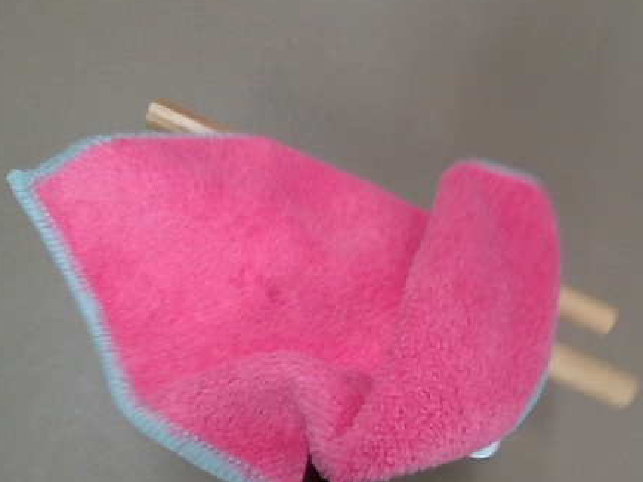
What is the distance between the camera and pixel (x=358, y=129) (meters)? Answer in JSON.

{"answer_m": 0.389}

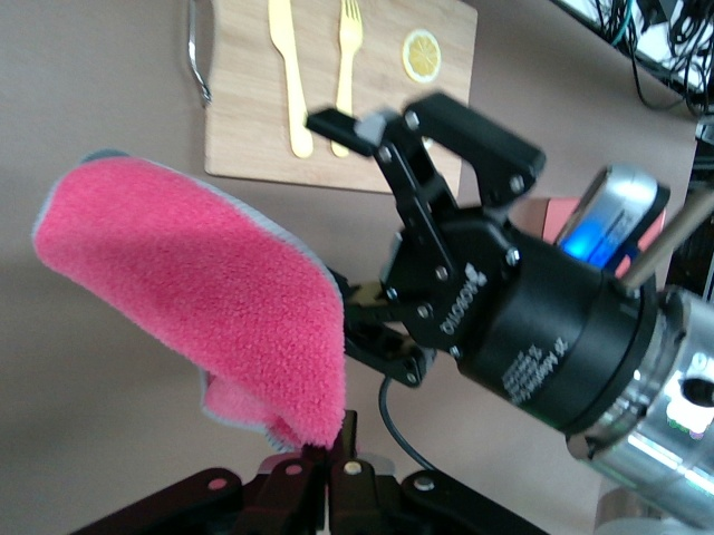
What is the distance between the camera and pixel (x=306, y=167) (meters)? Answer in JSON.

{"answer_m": 0.447}

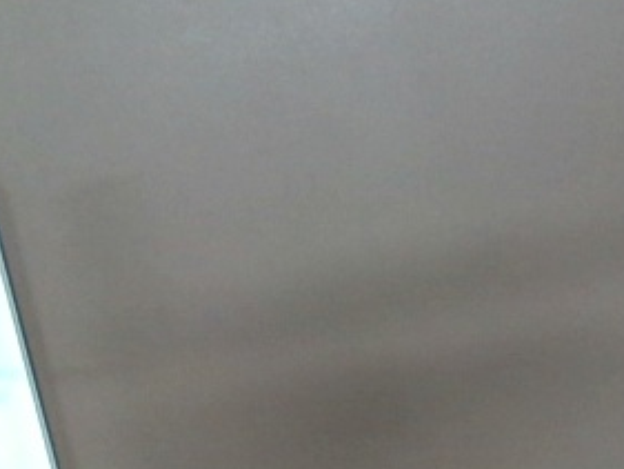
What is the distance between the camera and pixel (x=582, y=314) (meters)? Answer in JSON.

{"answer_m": 0.542}

